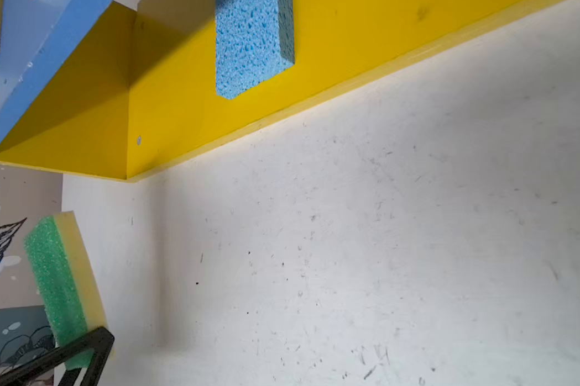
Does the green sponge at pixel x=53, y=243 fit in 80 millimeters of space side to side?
Yes
